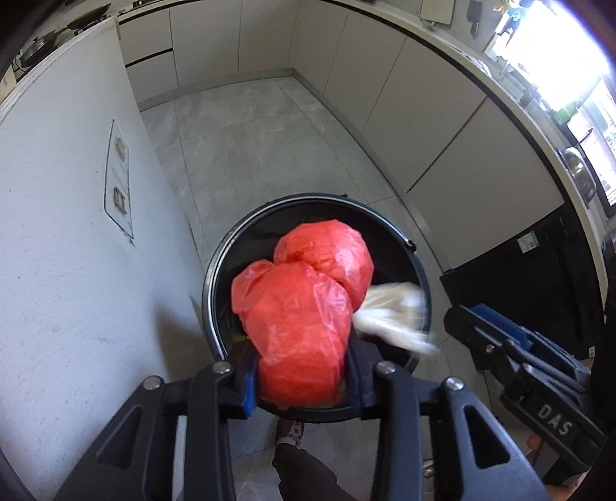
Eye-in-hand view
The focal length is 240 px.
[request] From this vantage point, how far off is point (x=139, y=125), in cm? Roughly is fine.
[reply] 37 centimeters
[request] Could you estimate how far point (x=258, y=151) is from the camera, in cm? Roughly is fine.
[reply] 112 centimeters
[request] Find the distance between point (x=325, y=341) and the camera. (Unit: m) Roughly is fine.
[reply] 0.08 meters
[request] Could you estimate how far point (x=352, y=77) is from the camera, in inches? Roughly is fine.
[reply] 38 inches
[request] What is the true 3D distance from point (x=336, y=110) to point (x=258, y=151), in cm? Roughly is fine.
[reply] 60 centimeters
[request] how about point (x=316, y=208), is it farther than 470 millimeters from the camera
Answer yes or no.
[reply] No
